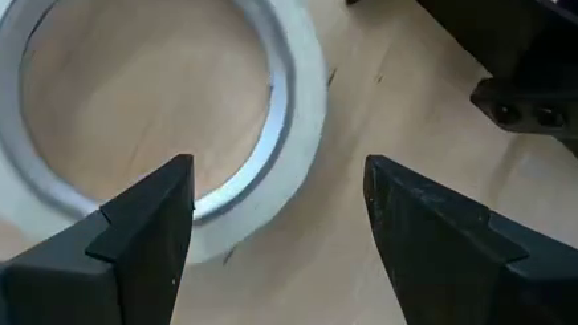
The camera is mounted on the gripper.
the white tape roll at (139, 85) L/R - left
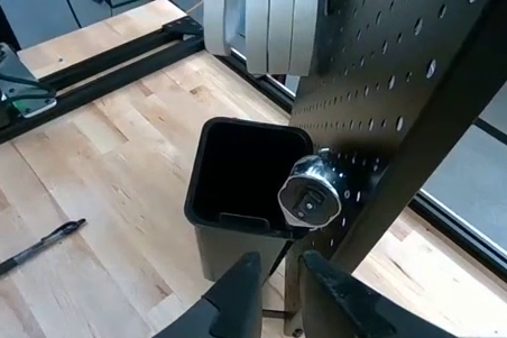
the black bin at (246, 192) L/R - left
